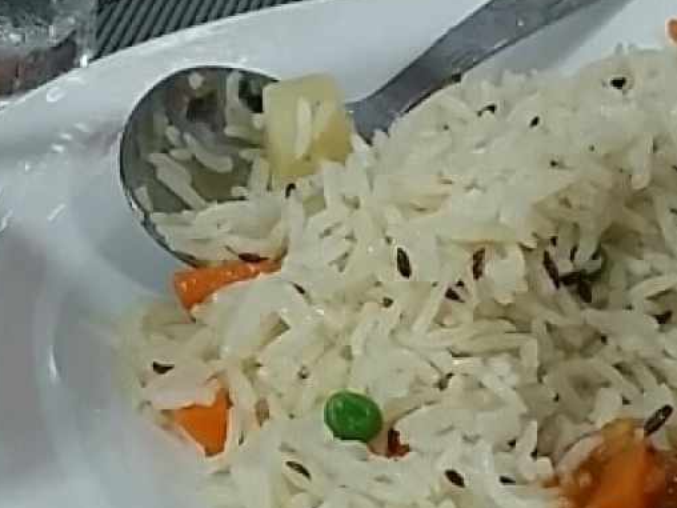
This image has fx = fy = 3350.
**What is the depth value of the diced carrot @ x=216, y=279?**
58.2 centimeters

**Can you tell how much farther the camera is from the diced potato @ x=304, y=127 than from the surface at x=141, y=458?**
8.2 centimeters

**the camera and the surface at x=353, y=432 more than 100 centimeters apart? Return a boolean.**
false

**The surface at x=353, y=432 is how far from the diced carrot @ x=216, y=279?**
4.9 centimeters

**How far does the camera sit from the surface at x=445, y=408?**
54.6 centimeters

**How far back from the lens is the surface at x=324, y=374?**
56.0 centimeters

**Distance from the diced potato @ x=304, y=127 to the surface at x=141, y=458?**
10.4 centimeters

